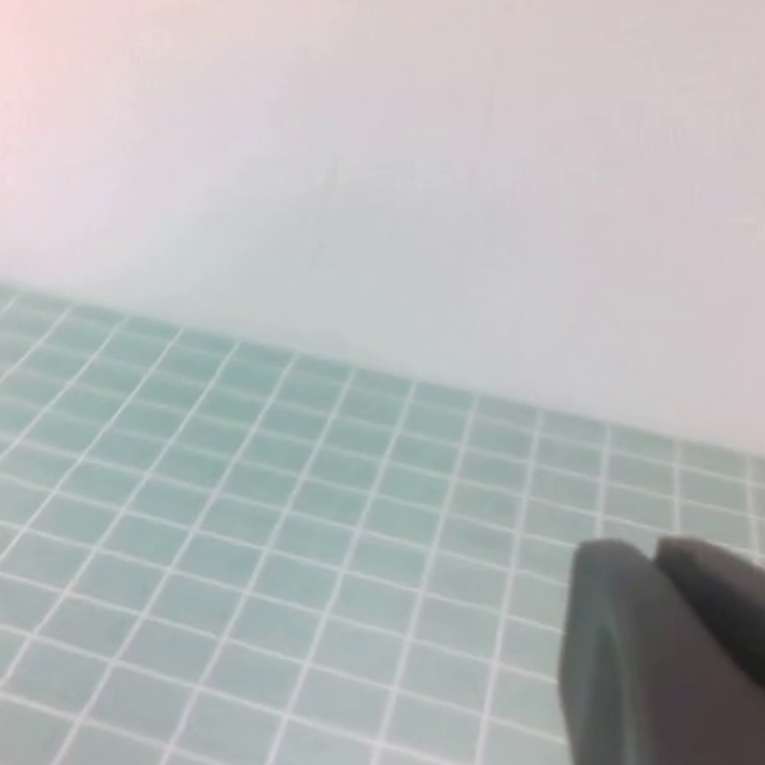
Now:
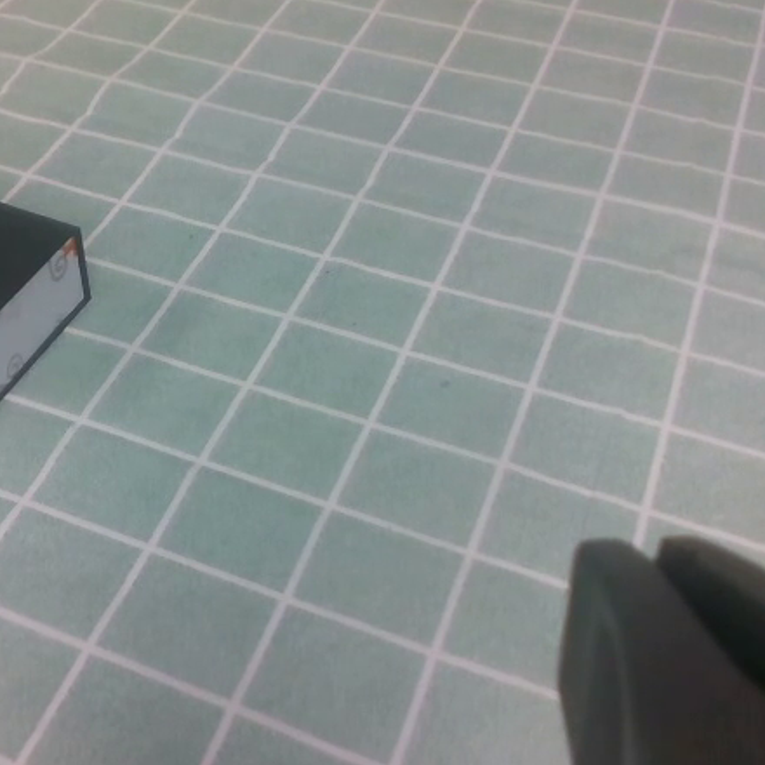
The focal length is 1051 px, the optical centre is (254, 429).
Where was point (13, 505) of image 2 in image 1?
out of view
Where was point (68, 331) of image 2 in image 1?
out of view
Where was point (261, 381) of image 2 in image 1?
out of view
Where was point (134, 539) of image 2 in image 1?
out of view
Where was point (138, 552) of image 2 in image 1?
out of view
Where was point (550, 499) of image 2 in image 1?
out of view
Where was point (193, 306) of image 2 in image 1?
out of view
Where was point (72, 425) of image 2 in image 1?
out of view
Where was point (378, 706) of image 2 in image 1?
out of view
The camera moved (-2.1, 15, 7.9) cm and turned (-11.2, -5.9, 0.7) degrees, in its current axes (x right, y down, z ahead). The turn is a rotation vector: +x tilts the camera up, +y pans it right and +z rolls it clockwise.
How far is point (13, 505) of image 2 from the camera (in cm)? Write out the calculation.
Same point in image 1: out of view, so can't triangulate
Estimated depth ≈ 37.5 cm
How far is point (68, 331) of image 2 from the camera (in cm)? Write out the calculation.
Same point in image 1: out of view, so can't triangulate
Estimated depth ≈ 43.5 cm
